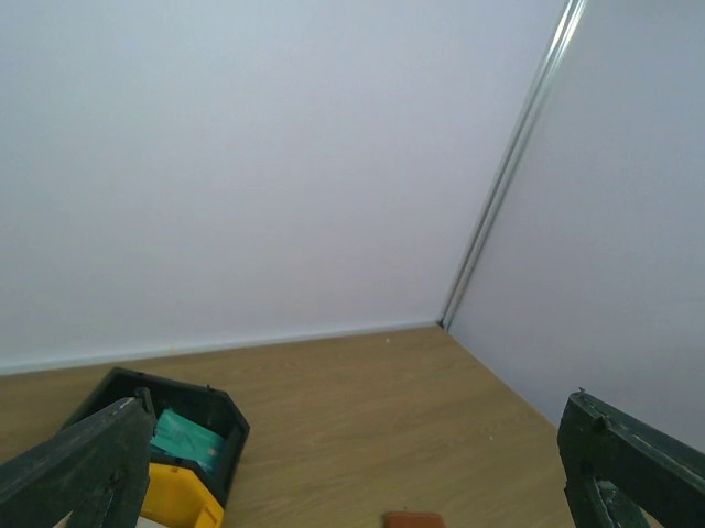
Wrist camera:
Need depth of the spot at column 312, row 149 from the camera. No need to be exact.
66 cm
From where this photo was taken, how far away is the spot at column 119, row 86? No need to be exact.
50 cm
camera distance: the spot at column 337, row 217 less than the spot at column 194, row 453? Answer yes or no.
No
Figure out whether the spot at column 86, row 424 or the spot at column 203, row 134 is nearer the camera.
The spot at column 86, row 424
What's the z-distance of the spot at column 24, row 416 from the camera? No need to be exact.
52 cm
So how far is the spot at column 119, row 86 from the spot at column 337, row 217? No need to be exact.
37 cm
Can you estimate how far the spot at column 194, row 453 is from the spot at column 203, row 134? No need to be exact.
40 cm
